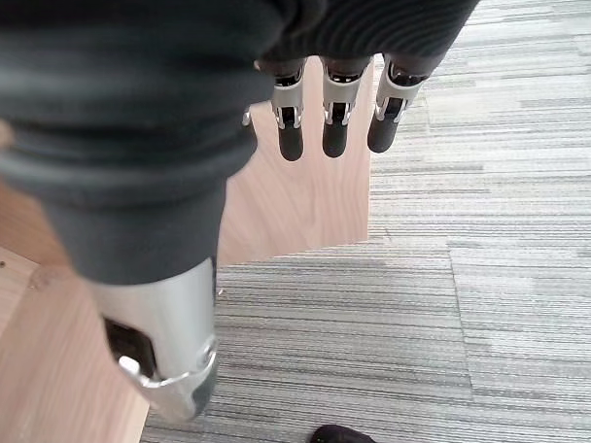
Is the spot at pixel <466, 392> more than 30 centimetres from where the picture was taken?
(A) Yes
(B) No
(A) Yes
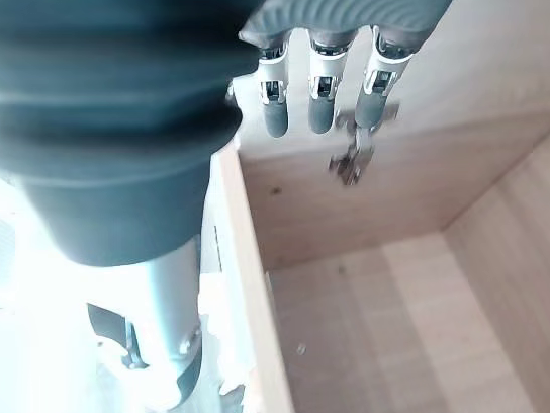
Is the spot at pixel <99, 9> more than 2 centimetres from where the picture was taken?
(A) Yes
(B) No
(A) Yes
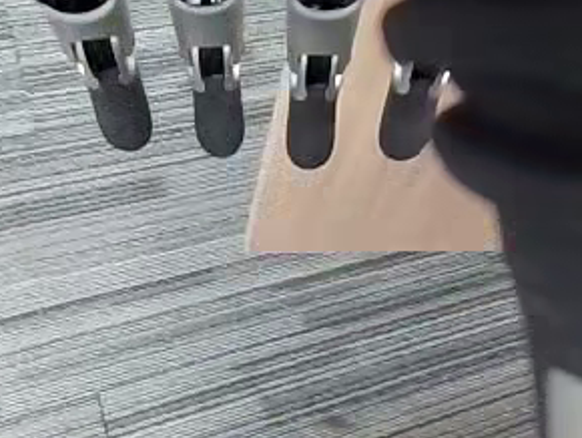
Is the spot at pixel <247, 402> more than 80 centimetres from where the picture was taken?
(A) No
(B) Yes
(A) No
